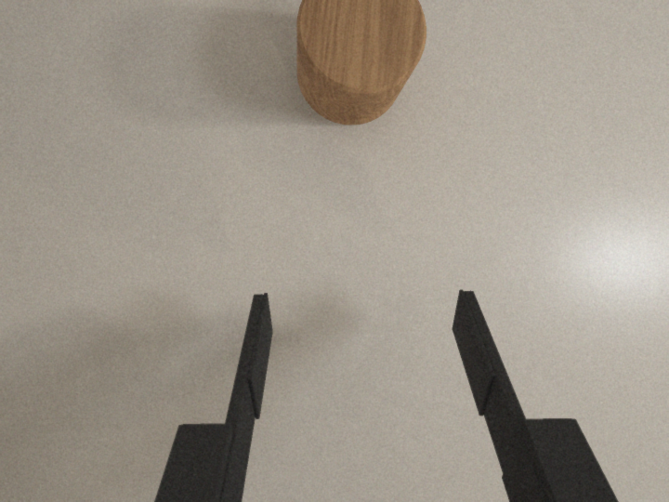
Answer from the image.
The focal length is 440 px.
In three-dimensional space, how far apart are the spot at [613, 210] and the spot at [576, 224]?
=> Roughly 22 millimetres.
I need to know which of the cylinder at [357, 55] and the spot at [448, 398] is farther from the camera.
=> I'd go with the spot at [448, 398].
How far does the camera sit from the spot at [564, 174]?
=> That's 223 millimetres.
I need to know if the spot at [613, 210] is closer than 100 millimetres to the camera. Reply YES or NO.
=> NO
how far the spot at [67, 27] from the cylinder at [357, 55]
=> Close to 140 millimetres.
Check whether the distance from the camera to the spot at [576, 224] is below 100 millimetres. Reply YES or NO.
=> NO
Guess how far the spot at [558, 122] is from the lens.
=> The camera is 223 millimetres from the spot at [558, 122].
